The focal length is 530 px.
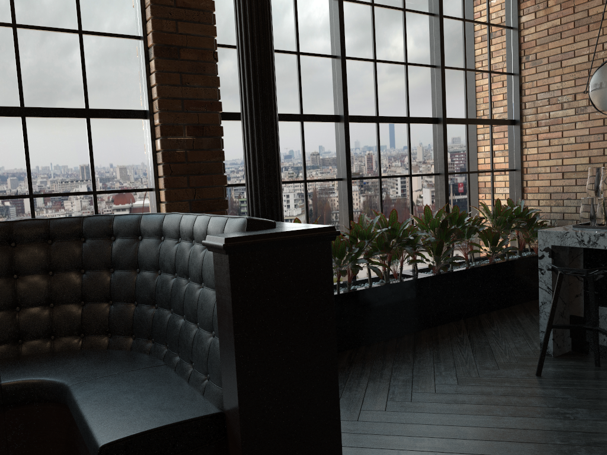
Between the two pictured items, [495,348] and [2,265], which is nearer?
[2,265]

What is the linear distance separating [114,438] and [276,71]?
327 centimetres

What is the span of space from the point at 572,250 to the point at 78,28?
3.72m

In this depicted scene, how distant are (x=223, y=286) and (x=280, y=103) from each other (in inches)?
110

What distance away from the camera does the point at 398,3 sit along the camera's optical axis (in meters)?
4.98

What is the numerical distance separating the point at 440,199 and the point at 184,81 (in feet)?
9.49

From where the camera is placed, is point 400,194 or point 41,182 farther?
point 400,194

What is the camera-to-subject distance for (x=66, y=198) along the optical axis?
11.5ft

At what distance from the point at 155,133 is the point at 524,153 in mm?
4165

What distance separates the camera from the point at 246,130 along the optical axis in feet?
9.24

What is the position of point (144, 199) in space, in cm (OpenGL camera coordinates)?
(-115, 20, -379)

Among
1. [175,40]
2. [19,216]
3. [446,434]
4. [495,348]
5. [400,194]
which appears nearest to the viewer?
[446,434]

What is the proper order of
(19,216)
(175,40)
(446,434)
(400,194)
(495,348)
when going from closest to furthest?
(446,434) < (19,216) < (175,40) < (495,348) < (400,194)

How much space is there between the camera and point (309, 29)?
4.47 metres

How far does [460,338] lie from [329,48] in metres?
2.70

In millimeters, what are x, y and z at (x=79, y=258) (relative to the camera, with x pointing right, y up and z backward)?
(-1230, -171, -2883)

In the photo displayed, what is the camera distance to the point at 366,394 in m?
3.24

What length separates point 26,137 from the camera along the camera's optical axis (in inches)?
133

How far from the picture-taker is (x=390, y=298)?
4.31 meters

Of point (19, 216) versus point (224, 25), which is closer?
point (19, 216)

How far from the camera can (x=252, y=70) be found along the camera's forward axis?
276cm

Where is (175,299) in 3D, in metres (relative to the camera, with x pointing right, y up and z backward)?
(-0.61, -0.34, -2.50)

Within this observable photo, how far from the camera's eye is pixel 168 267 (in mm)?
2616
